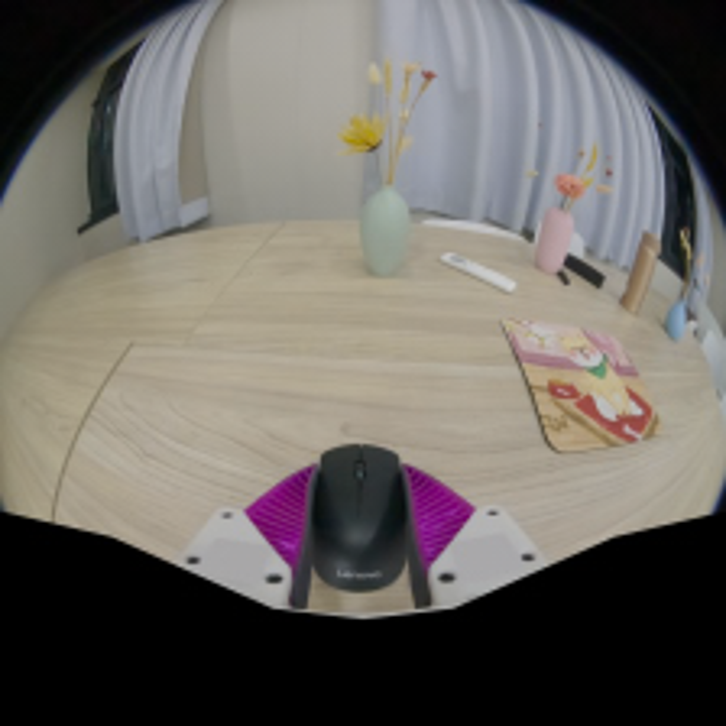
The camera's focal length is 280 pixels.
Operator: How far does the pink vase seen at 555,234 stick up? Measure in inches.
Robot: The pink vase seen at 555,234 stands 5.7 inches high.
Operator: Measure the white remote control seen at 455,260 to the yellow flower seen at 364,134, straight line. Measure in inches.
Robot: Measured point to point, the white remote control seen at 455,260 and the yellow flower seen at 364,134 are 10.7 inches apart.
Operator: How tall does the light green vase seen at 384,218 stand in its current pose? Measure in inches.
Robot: As it sits, the light green vase seen at 384,218 is 4.9 inches tall.
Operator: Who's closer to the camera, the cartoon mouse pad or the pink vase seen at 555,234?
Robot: The nearer to the camera, of the cartoon mouse pad and the pink vase seen at 555,234, is the cartoon mouse pad.
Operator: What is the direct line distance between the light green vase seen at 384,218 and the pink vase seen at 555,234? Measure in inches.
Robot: A straight line from the light green vase seen at 384,218 to the pink vase seen at 555,234 would be 14.7 inches long.
